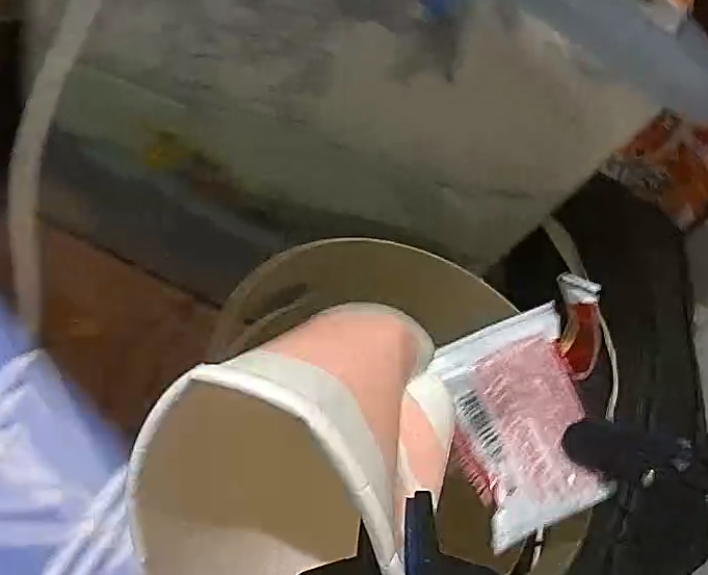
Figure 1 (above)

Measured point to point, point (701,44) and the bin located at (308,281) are 11 inches apart.
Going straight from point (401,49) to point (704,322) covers 35 inches.
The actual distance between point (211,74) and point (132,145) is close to 4 inches.
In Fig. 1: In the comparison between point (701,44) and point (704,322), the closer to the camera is point (701,44).
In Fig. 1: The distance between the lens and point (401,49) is 13 inches.
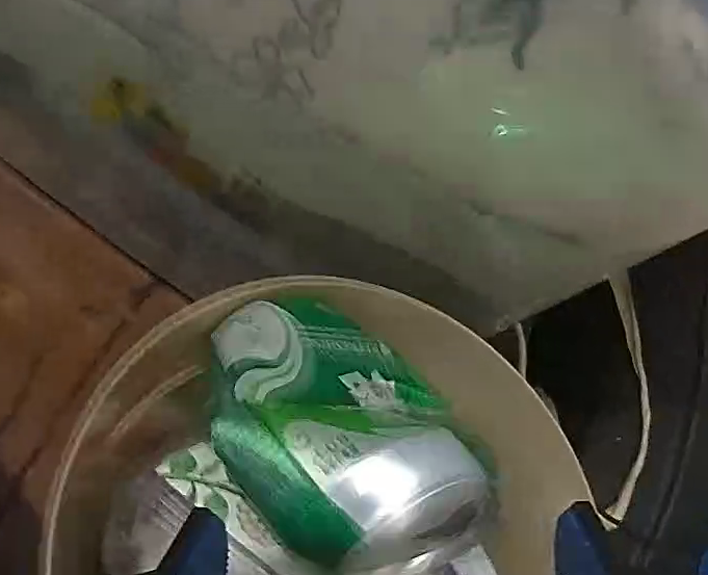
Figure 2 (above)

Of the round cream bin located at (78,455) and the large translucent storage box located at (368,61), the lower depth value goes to the round cream bin.
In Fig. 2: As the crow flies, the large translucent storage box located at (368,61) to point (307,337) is 4 inches.
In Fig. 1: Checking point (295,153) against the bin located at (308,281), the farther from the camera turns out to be point (295,153).
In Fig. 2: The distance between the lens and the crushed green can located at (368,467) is 7 inches.
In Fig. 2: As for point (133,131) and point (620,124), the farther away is point (133,131).
